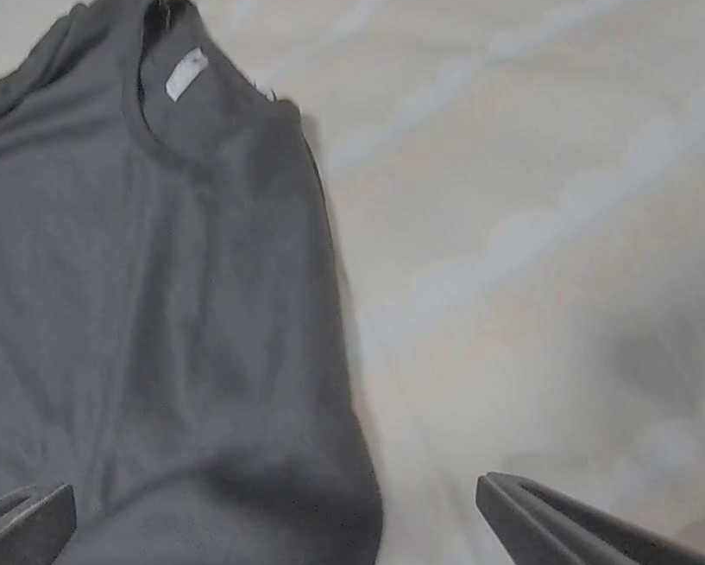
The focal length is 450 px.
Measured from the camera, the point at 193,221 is 18.3cm away.
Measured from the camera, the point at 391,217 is 16.4cm away.
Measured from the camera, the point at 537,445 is 12.2cm away.
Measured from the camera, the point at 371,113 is 18.8cm away.
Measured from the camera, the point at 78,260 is 20.2cm away.
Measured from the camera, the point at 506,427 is 12.6cm away.
